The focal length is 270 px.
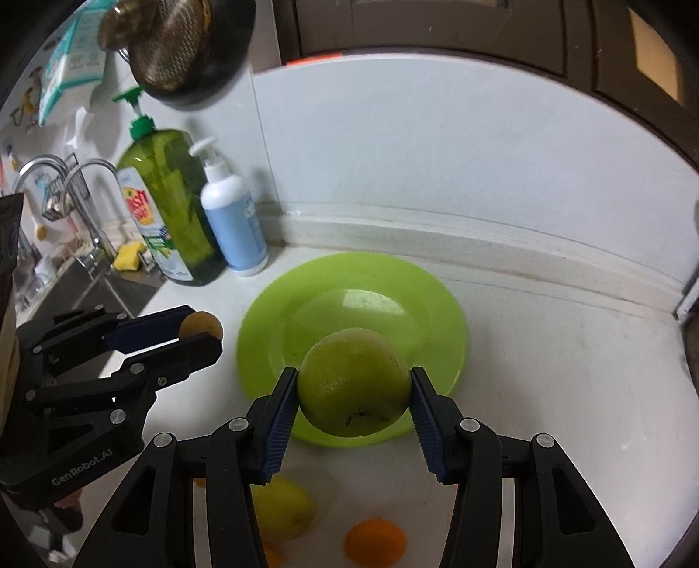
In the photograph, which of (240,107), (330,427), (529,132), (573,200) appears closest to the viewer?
(330,427)

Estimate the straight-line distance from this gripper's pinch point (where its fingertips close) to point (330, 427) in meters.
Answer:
0.033

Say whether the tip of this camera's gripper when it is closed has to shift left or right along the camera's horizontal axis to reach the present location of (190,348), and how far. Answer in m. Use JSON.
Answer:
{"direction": "left", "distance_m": 0.080}

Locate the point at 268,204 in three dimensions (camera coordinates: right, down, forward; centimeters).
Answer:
(-12.4, -14.1, 36.3)

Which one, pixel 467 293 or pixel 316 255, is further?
pixel 316 255

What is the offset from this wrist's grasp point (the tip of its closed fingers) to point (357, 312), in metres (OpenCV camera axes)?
(0.003, -0.024, 0.154)

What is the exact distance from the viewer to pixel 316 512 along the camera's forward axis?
0.517 feet

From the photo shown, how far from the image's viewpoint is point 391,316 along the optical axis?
0.276 metres

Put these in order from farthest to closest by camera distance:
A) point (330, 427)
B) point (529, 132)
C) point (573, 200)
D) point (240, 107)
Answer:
point (240, 107) > point (573, 200) > point (529, 132) > point (330, 427)

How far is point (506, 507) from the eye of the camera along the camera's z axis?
14.0cm

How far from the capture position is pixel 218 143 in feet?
0.974

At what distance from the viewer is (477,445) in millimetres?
64

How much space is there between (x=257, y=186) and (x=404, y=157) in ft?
0.685

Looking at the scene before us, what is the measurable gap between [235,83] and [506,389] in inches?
17.75

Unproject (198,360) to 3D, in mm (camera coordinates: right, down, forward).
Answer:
(-78, 30, 118)

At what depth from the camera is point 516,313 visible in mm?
268

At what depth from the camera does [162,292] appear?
347 millimetres

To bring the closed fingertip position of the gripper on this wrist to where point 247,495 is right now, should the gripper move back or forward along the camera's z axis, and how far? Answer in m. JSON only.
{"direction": "back", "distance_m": 0.079}

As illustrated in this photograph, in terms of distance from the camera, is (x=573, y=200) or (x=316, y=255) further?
(x=316, y=255)

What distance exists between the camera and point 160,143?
8.31 inches

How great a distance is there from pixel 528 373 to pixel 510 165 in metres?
0.219

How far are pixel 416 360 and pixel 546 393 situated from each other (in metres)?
0.139

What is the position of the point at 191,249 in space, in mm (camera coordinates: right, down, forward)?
(-210, -66, 301)

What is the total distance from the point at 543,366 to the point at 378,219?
0.260 meters

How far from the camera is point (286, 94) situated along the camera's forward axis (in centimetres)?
23.4

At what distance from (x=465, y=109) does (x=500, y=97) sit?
0.134 ft

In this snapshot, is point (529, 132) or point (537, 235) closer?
point (529, 132)
